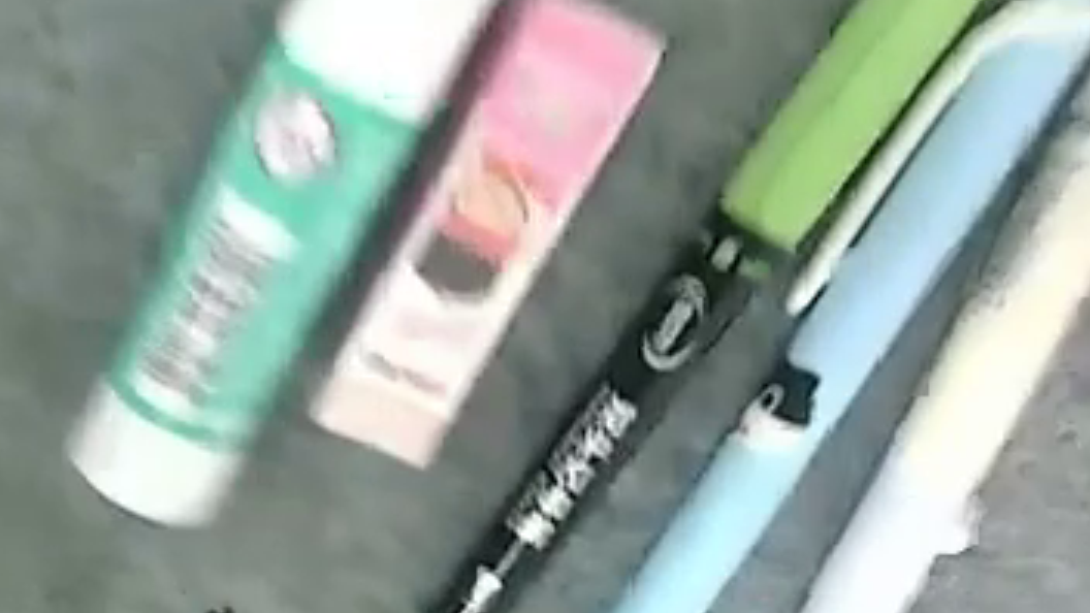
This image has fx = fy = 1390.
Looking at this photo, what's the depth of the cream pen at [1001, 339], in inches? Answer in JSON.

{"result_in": 7.2}

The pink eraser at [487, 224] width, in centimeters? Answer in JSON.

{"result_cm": 1.6}

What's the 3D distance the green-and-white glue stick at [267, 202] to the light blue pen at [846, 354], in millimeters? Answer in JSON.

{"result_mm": 79}

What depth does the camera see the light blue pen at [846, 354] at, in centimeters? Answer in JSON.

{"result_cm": 18.3}

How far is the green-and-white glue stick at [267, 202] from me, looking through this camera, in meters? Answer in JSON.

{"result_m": 0.160}

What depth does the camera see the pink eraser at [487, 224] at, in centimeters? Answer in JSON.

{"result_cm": 16.5}

